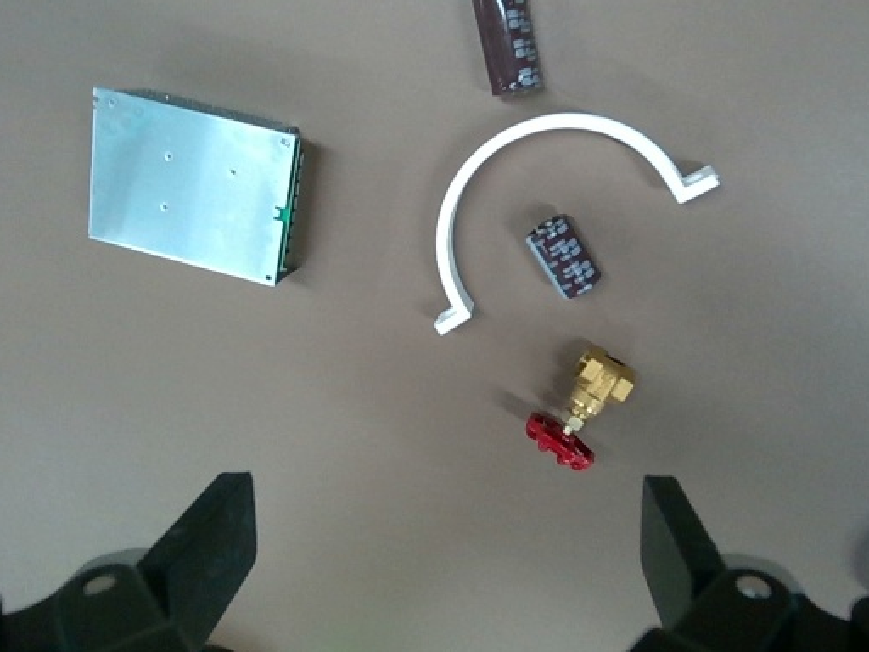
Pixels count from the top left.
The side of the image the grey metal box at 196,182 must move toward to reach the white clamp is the right.
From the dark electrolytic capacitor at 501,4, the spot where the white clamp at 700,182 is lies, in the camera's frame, 11.7cm to the right, 9.8cm down and 1.7cm forward.
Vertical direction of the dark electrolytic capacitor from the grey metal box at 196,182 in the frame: up
